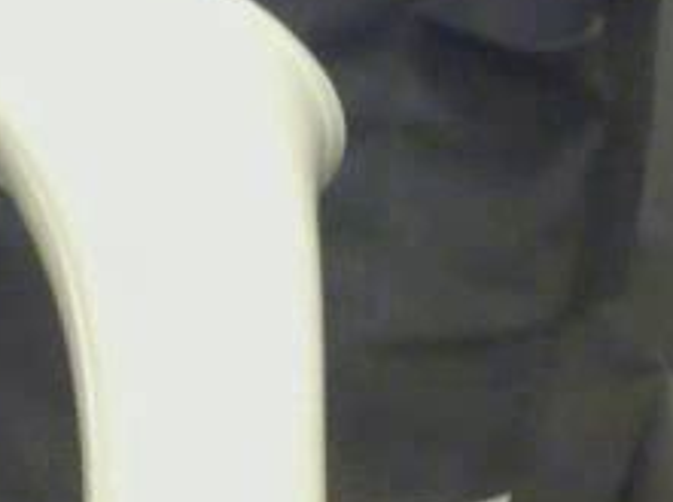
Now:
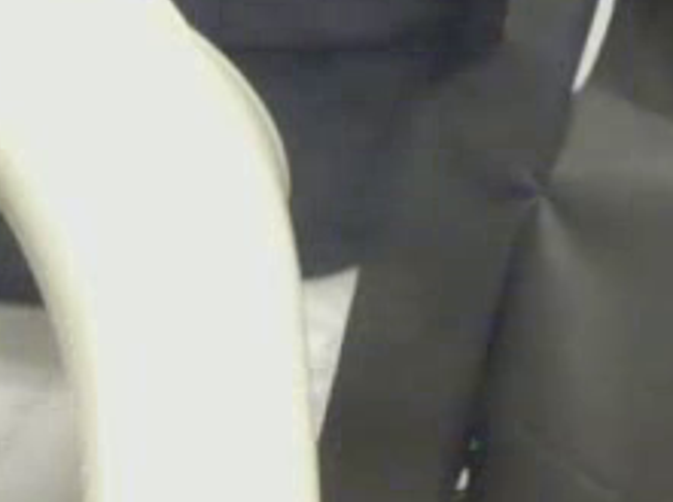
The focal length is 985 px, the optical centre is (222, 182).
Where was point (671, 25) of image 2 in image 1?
out of view
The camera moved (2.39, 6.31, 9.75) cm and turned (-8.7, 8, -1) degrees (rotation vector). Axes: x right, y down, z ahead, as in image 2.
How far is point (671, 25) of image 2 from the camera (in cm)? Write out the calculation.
In image 1: out of view, so can't triangulate
Depth by eye ≈ 82.6 cm
